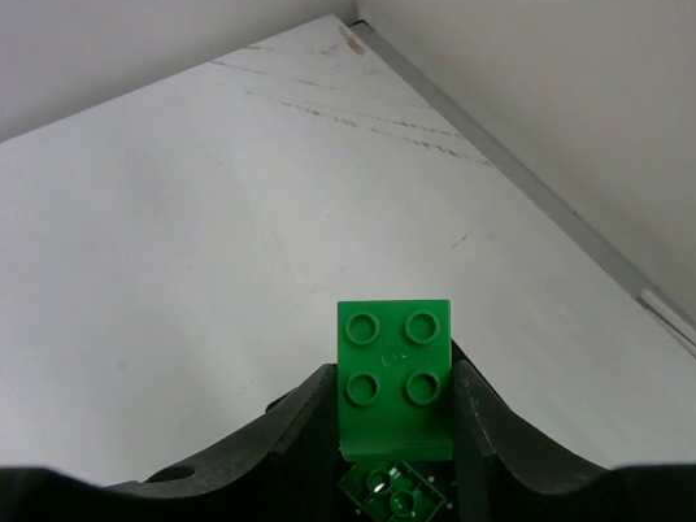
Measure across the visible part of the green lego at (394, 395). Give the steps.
Actual span ~ 4.4 cm
Edge pixels: (394, 301), (394, 460)
Span in the image = 460 - 301 = 159 px
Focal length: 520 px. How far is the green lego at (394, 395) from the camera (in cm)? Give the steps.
Depth = focal length * actual span / span in the image = 520 * 4.4 / 159 = 14.4 cm
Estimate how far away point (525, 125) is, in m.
0.400
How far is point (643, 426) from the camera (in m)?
0.300
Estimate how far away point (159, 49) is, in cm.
44.4
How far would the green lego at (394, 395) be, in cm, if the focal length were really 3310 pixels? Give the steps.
Depth = focal length * actual span / span in the image = 3310 * 4.4 / 159 = 91.6 cm
